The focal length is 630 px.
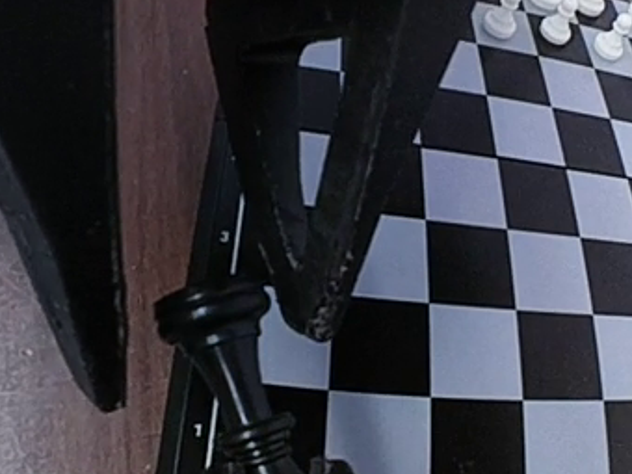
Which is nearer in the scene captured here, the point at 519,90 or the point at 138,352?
the point at 138,352

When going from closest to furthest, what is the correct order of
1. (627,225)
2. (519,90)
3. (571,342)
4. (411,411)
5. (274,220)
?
1. (274,220)
2. (411,411)
3. (571,342)
4. (627,225)
5. (519,90)

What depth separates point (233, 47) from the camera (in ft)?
0.431

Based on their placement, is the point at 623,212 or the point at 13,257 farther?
the point at 623,212

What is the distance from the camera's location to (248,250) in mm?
202

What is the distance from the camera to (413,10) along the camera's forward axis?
9.5 centimetres

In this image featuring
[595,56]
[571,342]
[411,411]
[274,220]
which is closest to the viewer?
[274,220]

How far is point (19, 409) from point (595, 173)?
232mm

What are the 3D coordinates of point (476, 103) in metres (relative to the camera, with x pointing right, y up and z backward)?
(0.067, 0.054, -0.251)

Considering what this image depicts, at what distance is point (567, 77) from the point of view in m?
0.271

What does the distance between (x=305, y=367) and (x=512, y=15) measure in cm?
18.7

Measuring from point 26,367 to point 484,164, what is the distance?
178mm

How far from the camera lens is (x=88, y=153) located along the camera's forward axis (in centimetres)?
7.3

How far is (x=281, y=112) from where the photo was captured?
0.134 meters

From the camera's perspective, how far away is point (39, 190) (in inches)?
2.81

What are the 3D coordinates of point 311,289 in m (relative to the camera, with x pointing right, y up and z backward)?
(-0.001, -0.010, -0.123)

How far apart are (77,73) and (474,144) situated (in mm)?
196

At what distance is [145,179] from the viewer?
22.5 cm

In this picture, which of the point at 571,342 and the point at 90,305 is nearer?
the point at 90,305

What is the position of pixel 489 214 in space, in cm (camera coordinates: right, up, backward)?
(6.3, 0.7, -22.5)

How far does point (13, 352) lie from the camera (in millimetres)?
185

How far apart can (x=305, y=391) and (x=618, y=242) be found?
136 mm

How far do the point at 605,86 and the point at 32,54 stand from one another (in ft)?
0.902
